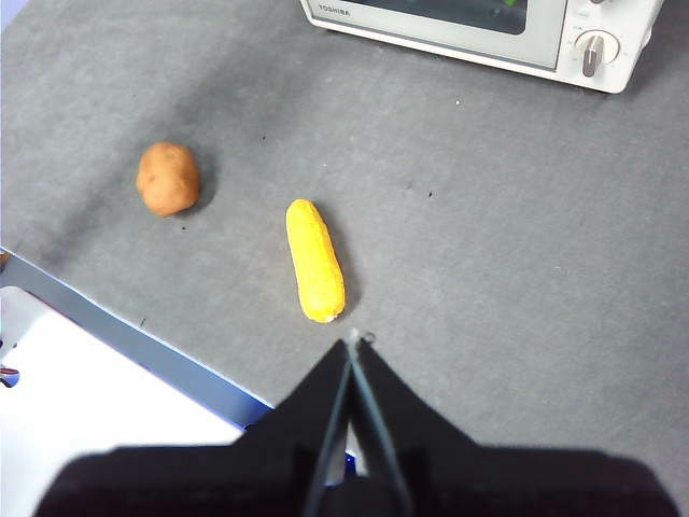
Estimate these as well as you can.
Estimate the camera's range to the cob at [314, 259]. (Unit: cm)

around 45.9 centimeters

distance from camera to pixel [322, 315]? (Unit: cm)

around 44.7 centimeters

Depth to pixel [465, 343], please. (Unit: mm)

around 435 millimeters

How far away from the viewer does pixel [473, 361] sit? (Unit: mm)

around 428 millimeters

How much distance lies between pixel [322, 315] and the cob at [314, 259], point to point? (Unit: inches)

around 2.1 inches

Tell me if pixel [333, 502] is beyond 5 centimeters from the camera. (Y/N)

Y

